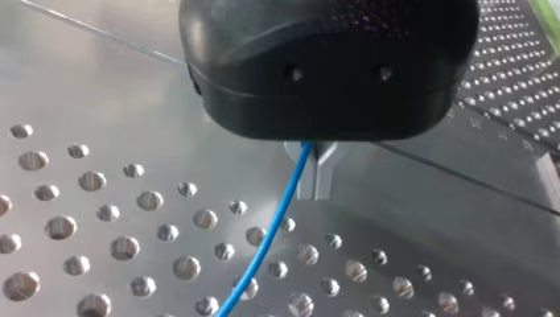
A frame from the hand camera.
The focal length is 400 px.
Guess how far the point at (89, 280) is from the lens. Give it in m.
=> About 0.118 m.
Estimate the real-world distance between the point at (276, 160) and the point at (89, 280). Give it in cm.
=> About 8.7 cm.
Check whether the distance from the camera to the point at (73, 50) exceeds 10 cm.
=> yes
